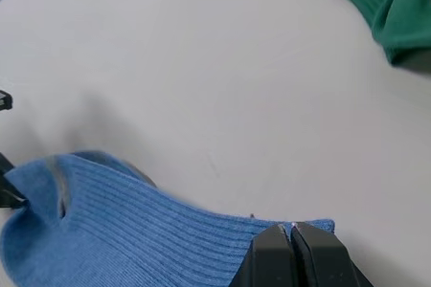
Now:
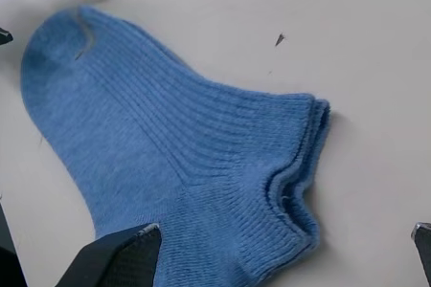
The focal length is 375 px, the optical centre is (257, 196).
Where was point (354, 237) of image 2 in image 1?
out of view
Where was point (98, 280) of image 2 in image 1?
on the gripper
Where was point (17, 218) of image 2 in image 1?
out of view
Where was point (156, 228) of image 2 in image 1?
on the gripper
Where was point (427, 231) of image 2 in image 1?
on the gripper
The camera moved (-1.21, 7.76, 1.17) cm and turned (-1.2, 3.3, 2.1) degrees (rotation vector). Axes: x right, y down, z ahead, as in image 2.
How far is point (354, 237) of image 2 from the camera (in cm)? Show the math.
Same point in image 1: out of view, so can't triangulate
Depth by eye: about 12.2 cm
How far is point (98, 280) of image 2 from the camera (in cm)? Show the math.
Same point in image 1: it moves with the camera, so can't triangulate
Depth by eye: about 6.5 cm
